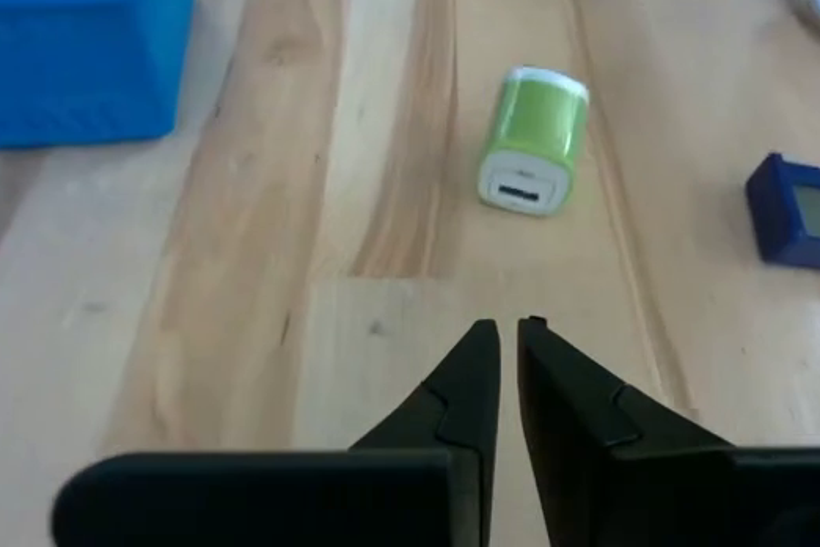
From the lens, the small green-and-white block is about 0.147m away.
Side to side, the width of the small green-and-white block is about 0.025m.
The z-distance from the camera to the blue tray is 0.131m.
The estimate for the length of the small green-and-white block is 0.044m.
